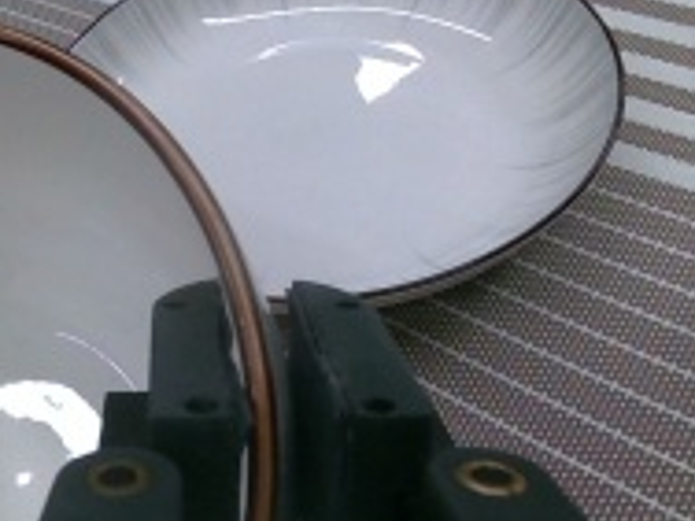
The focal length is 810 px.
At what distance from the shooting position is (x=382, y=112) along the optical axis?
0.288m

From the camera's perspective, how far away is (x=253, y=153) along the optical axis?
0.910 ft

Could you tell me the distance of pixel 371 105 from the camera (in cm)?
29.1

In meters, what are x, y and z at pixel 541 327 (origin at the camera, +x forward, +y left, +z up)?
(0.236, -0.052, -0.019)

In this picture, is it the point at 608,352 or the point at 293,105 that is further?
the point at 293,105

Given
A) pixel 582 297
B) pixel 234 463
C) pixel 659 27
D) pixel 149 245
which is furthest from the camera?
pixel 659 27

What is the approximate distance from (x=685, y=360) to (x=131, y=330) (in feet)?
0.486

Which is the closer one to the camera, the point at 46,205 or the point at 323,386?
the point at 323,386

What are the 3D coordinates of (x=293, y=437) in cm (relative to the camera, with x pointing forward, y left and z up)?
(9.1, 0.6, -2.0)

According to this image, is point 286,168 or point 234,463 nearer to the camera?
point 234,463

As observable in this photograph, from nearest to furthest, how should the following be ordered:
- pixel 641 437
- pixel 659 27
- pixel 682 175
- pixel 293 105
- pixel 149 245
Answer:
pixel 149 245
pixel 641 437
pixel 682 175
pixel 293 105
pixel 659 27

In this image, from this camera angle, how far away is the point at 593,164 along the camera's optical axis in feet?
0.755

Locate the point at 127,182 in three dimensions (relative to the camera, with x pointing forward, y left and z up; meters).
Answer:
(0.129, 0.036, 0.013)

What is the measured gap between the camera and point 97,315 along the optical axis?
0.157 metres

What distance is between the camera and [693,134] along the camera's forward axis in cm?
28.4

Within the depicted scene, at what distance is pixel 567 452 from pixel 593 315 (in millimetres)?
44

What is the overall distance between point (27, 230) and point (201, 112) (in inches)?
5.80

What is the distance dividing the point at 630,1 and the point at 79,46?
206mm

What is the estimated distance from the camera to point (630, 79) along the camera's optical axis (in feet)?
0.990

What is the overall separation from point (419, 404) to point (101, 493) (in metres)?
0.031

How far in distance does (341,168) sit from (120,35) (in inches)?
3.97

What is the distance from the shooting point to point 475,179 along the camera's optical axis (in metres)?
0.263

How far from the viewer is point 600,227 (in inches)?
10.18
